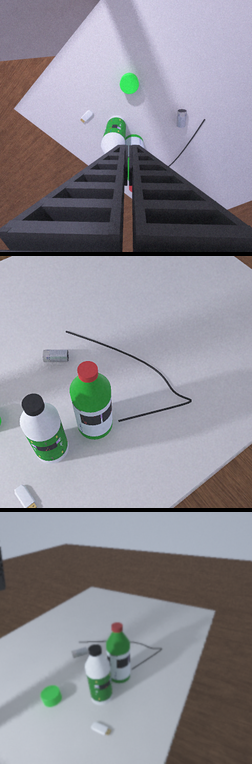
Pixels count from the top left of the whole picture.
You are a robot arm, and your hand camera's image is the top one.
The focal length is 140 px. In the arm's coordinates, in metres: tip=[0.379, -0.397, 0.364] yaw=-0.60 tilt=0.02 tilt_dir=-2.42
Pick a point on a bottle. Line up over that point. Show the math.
Bottle: at (113, 133)
Where the gripper would land: (129, 79)
Gap right in the picture ≈ -0.036 m
Gap up in the picture ≈ -0.113 m
Picture right, in the arm's axes = (cos(yaw), sin(yaw)) = (cos(-0.60), sin(-0.60)) = (0.825, -0.565)
Picture up, in the arm's axes = (-sin(yaw), cos(yaw)) = (0.565, 0.825)
Move = gap right × picture right + gap up × picture up = -0.036 × (0.825, -0.565) + (-0.113) × (0.565, 0.825) = (-0.094, -0.073) m
New position = tip + move = (0.379, -0.397) + (-0.094, -0.073) = (0.285, -0.470) m
Length of the move = √((-0.094)² + (-0.073)²) = 0.119 m
Lined up already (within 0.02 m)? 0.119 ≥ 0.02, so no
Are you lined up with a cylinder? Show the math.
Cylinder: at (129, 83)
Where the gripper would land: (129, 79)
Gap right in the picture ≈ 0.000 m
Gap up in the picture ≈ -0.010 m
Picture right, in the arm's axes = (cos(yaw), sin(yaw)) = (cos(-0.60), sin(-0.60)) = (0.825, -0.565)
Picture up, in the arm's axes = (-sin(yaw), cos(yaw)) = (0.565, 0.825)
Move = gap right × picture right + gap up × picture up = 0.000 × (0.825, -0.565) + (-0.010) × (0.565, 0.825) = (-0.006, -0.008) m
New position = tip + move = (0.379, -0.397) + (-0.006, -0.008) = (0.373, -0.405) m
Length of the move = √((-0.006)² + (-0.008)²) = 0.010 m
Lined up (within 0.02 m)? 0.010 < 0.02, so yes
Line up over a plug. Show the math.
Plug: at (86, 116)
Where the gripper would land: (129, 79)
Gap right in the picture ≈ -0.131 m
Gap up in the picture ≈ -0.115 m
Picture right, in the arm's axes = (cos(yaw), sin(yaw)) = (cos(-0.60), sin(-0.60)) = (0.825, -0.565)
Picture up, in the arm's axes = (-sin(yaw), cos(yaw)) = (0.565, 0.825)
Move = gap right × picture right + gap up × picture up = -0.131 × (0.825, -0.565) + (-0.115) × (0.565, 0.825) = (-0.173, -0.021) m
New position = tip + move = (0.379, -0.397) + (-0.173, -0.021) = (0.206, -0.418) m
Length of the move = √((-0.173)² + (-0.021)²) = 0.174 m
Lined up already (within 0.02 m)? 0.174 ≥ 0.02, so no
